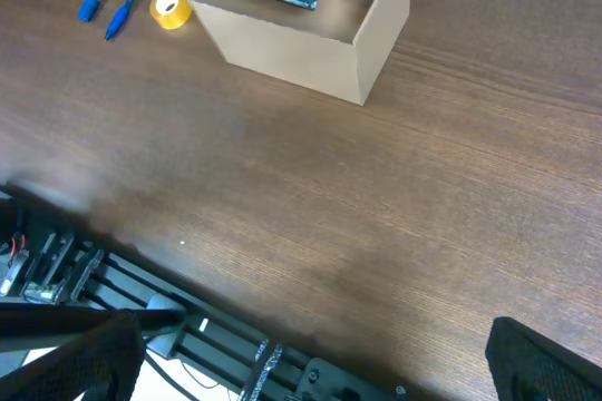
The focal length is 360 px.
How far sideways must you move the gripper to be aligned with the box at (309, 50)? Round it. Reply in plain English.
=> The left/right gap between the gripper fingers and the box at (309, 50) measures 1cm to the left.
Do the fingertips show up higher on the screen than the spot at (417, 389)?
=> Yes.
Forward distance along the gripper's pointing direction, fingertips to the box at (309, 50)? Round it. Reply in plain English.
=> In the pointing direction, the distance still to close between the jaws and the box at (309, 50) is 31cm.
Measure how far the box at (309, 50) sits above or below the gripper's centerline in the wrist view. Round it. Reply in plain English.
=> The TCP, moving up or down in the tool frame to center on the box at (309, 50), needs to go 6cm up.
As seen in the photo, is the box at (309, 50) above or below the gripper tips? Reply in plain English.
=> In the photo, the box at (309, 50) is above the gripper tips.
